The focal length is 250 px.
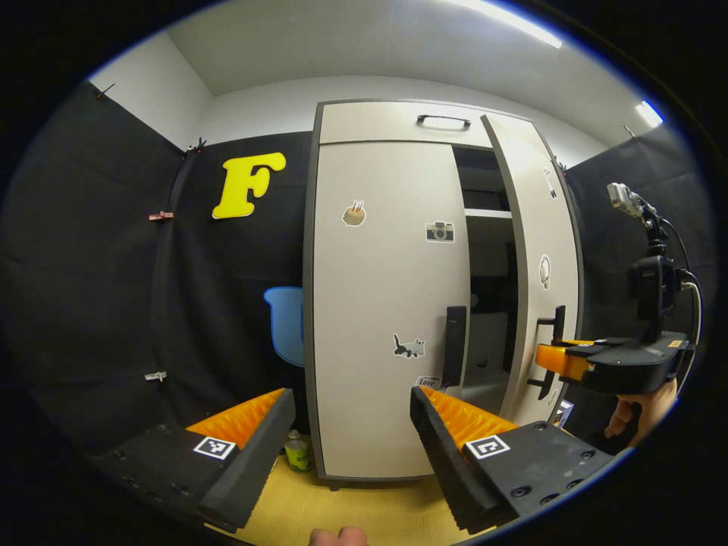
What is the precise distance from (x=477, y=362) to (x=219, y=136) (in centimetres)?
153.5

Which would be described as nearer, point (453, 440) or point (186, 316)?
point (453, 440)

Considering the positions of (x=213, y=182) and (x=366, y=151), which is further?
(x=213, y=182)

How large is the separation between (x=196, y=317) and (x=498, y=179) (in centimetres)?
113.2

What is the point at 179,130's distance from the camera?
29.35 inches

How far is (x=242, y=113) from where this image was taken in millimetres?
896

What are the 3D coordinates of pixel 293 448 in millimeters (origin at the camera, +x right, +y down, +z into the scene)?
(-183, 544, 474)

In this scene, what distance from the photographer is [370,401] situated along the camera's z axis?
0.37 m

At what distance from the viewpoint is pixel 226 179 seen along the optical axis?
798 millimetres

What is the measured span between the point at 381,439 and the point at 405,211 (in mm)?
481

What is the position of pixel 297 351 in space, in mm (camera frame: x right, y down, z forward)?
(-218, 297, 746)

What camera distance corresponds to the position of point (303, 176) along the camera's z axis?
32.05 inches

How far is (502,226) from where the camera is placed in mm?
479

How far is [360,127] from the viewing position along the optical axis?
40.8 centimetres

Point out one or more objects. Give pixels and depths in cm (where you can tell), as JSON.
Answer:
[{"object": "small green can", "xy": [297, 454], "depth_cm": 47.1}, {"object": "yellow wooden floor", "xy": [366, 509]}, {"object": "white shelf", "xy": [487, 214], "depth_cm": 42.0}, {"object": "tall beige double-door shoe cabinet", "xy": [390, 303], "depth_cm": 37.8}]

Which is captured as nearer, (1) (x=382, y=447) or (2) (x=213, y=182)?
(1) (x=382, y=447)

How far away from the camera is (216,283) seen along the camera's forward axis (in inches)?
30.03

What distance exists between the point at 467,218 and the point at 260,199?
2.321 feet
